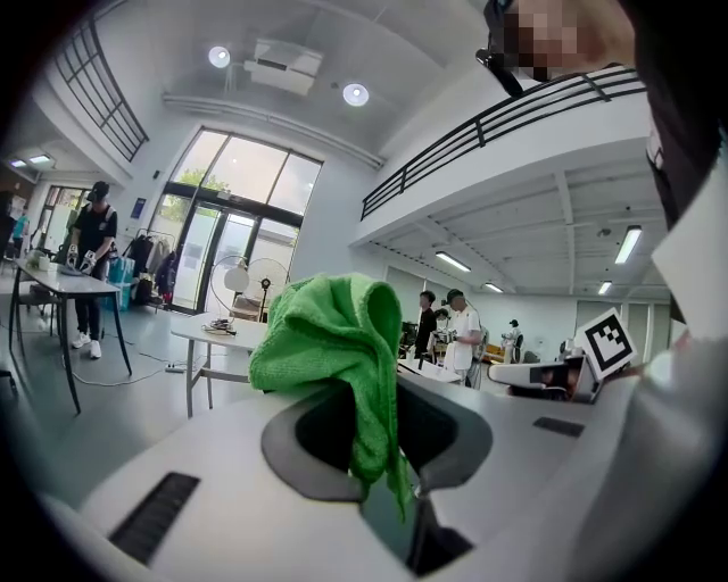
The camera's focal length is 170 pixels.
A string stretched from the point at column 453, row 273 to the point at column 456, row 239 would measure 2.78 m.
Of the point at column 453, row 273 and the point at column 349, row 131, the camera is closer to the point at column 349, row 131.
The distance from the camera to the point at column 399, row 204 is 2.55 m.
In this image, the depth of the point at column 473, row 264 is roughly 4.15 m.
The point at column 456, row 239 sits 3.01 m from the camera.
